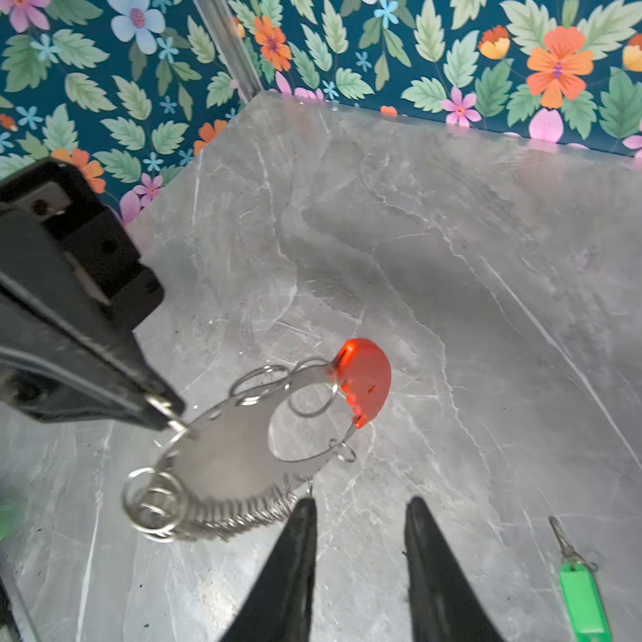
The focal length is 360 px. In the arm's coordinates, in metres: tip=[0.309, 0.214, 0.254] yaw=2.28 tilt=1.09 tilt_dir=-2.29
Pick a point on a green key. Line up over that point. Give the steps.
Green key: at (584, 605)
Spot straight below the gripper: (432, 555)
Offset right in the picture ≈ 0.099 m
Offset up in the picture ≈ -0.029 m
Picture right, in the arm's axes = (cos(yaw), sin(yaw)) = (cos(2.28), sin(2.28)) = (-0.651, 0.759)
Picture up, in the arm's axes = (-sin(yaw), cos(yaw)) = (-0.759, -0.651)
Move = offset right · picture right + offset up · picture up = 0.099 · (-0.651, 0.759) + (-0.029) · (-0.759, -0.651) = (-0.042, 0.094) m
Target = tip + move = (0.309, 0.214) + (-0.042, 0.094) = (0.267, 0.308) m
Length of the move = √((-0.042)² + 0.094²) = 0.103 m
Lined up before the move (within 0.02 m)? 0.103 ≥ 0.02, so no
